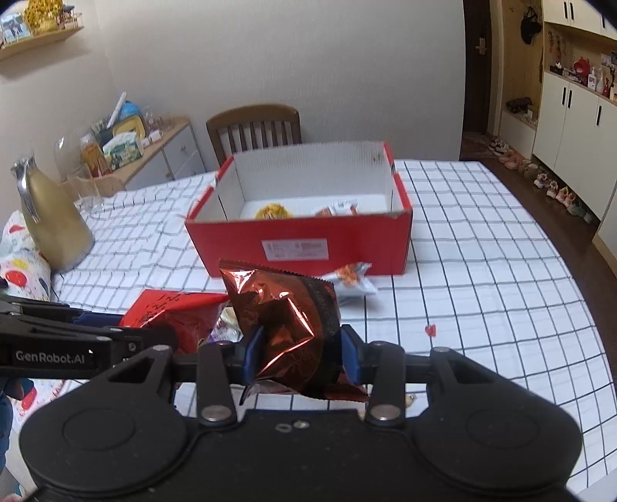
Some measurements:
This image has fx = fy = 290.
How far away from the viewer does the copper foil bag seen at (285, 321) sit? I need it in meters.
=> Approximately 0.126 m.
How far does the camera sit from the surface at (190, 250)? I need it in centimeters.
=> Approximately 47.2 cm.
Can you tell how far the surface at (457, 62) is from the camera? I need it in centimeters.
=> Approximately 87.8 cm.
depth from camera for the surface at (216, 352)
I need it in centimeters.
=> Approximately 8.8 cm.
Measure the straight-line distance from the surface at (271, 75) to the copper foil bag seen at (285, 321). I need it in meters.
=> Approximately 1.204 m.
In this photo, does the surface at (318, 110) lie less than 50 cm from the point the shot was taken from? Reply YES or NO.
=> NO.
